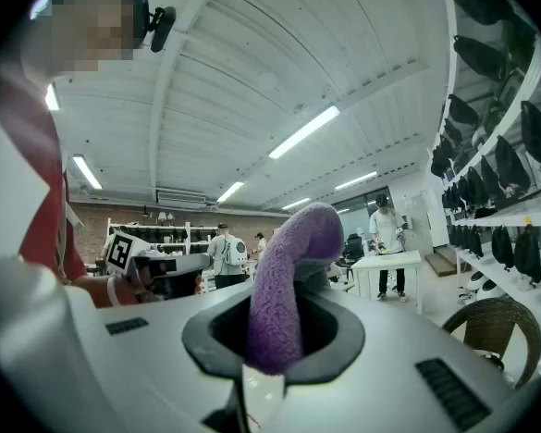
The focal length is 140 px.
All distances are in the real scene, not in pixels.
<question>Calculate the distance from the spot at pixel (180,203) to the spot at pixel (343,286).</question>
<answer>430.6 cm</answer>
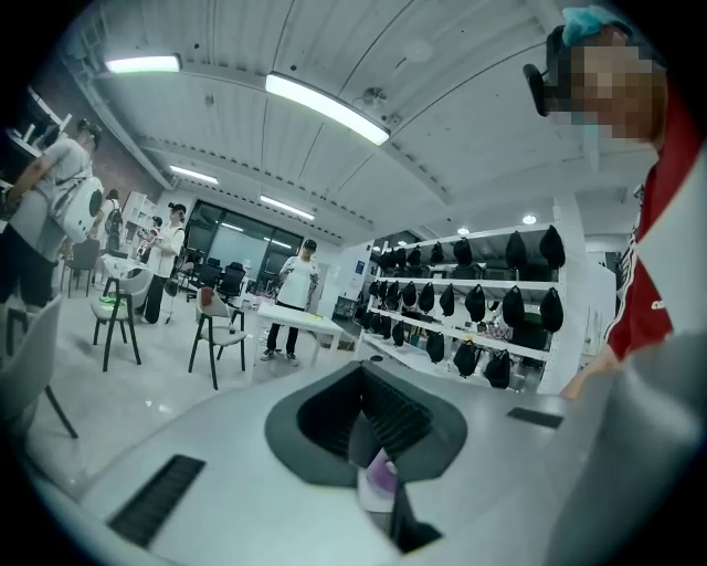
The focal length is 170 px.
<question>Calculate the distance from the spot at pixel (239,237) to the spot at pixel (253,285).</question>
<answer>140.0 cm</answer>
